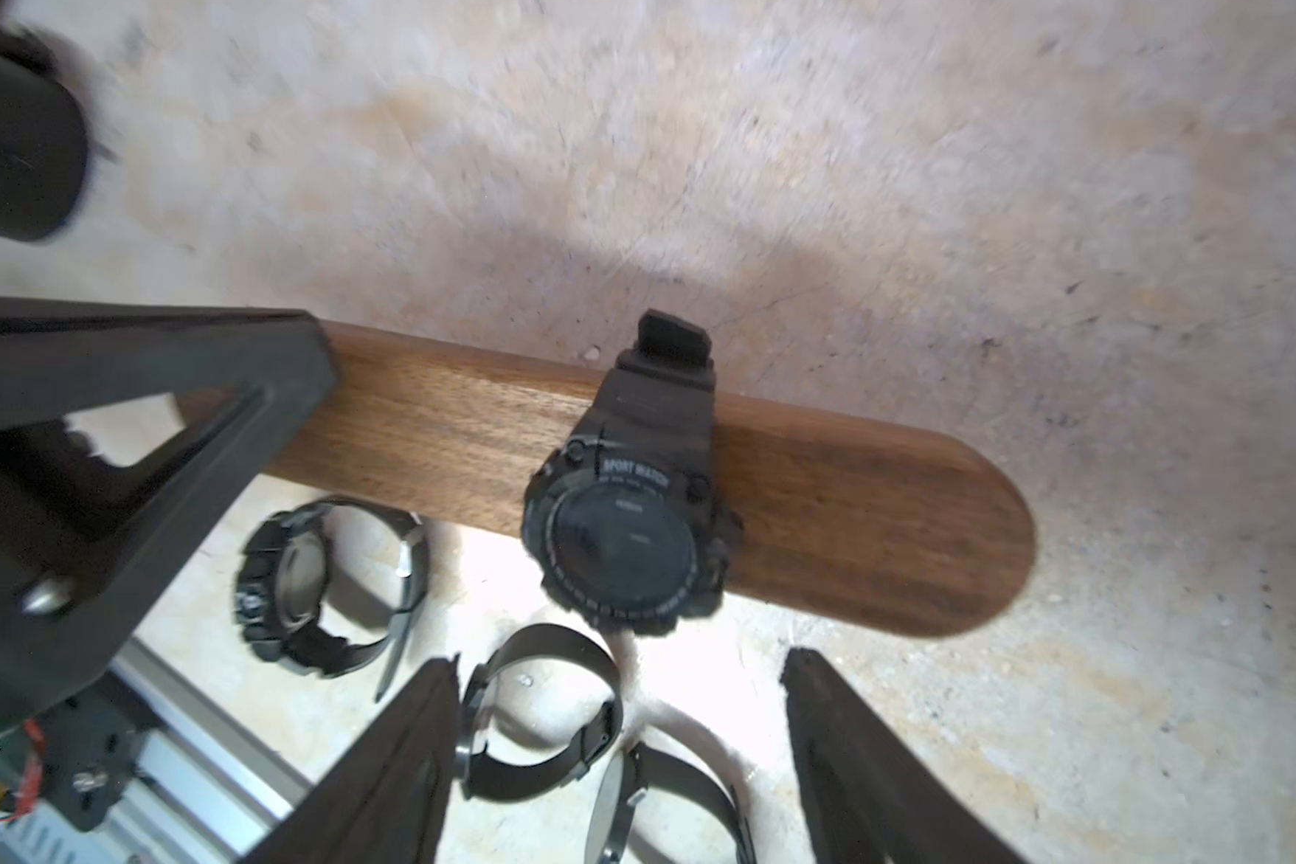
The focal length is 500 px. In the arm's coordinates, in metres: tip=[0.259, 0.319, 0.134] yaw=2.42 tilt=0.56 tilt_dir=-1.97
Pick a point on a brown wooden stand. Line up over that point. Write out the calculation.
Brown wooden stand: pixel (889, 527)
Going straight down, the gripper lands at: (642, 638)
Offset right in the picture ~ 0.059 m
Offset up in the picture ~ 0.027 m
Picture right, in the arm's axes = (cos(yaw), sin(yaw)) = (cos(2.42), sin(2.42)) = (-0.751, 0.661)
Picture up, in the arm's axes = (-sin(yaw), cos(yaw)) = (-0.661, -0.751)
Move = offset right * picture right + offset up * picture up = 0.059 * (-0.751, 0.661) + 0.027 * (-0.661, -0.751) = (-0.062, 0.019) m
New position = tip + move = (0.259, 0.319) + (-0.062, 0.019) = (0.197, 0.338) m
Length of the move = sqrt((-0.062)**2 + 0.019**2) = 0.065 m
Lined up to begin with (within 0.02 m)? 0.065 >= 0.02, so no
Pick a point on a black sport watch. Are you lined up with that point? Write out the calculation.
Black sport watch: pixel (633, 533)
Going straight down, the gripper lands at: (642, 638)
Offset right in the picture ~ 0.000 m
Offset up in the picture ~ 0.026 m
Picture right, in the arm's axes = (cos(yaw), sin(yaw)) = (cos(2.42), sin(2.42)) = (-0.751, 0.661)
Picture up, in the arm's axes = (-sin(yaw), cos(yaw)) = (-0.661, -0.751)
Move = offset right * picture right + offset up * picture up = 0.000 * (-0.751, 0.661) + 0.026 * (-0.661, -0.751) = (-0.017, -0.020) m
New position = tip + move = (0.259, 0.319) + (-0.017, -0.020) = (0.242, 0.299) m
Length of the move = sqrt((-0.017)**2 + (-0.020)**2) = 0.026 m
Lined up (within 0.02 m)? 0.026 >= 0.02, so no
